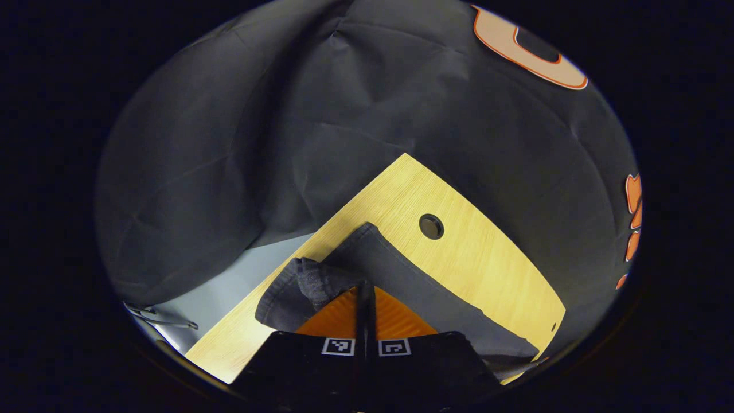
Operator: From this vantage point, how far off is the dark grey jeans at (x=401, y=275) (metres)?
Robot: Close to 0.239 metres.
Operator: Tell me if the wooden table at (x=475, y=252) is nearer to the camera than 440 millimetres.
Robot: Yes.
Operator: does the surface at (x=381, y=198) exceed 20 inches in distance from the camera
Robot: No.
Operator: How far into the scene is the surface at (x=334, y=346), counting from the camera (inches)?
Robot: Estimated at 2.3 inches.
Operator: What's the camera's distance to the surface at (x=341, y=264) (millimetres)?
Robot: Roughly 222 millimetres.
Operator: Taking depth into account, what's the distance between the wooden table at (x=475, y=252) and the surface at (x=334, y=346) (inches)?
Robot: It comes to 12.9 inches.
